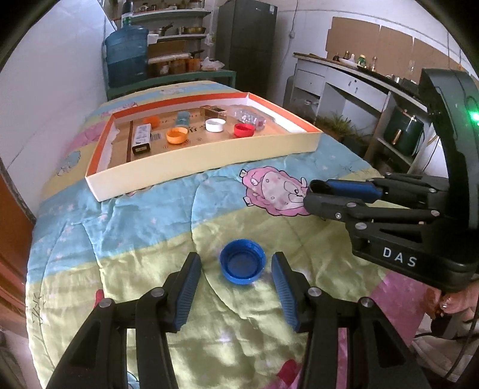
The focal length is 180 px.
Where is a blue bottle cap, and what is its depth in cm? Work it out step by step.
Position in the image: (242, 265)
Edge pixels: (220, 266), (265, 257)
Apparent span = sqrt((265 - 220)^2 + (266 - 257)^2) = 46 px
True span: about 3.0 cm
Distance from the camera = focal length * true span / apparent span = 180 * 3.0 / 46 = 11.7 cm
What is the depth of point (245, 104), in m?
0.372
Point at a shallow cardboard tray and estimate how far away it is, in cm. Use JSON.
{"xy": [210, 151], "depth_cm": 17.6}
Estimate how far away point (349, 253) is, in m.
0.135
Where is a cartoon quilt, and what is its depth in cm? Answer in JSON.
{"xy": [150, 227], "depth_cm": 13.9}
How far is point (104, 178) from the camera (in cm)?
13.7
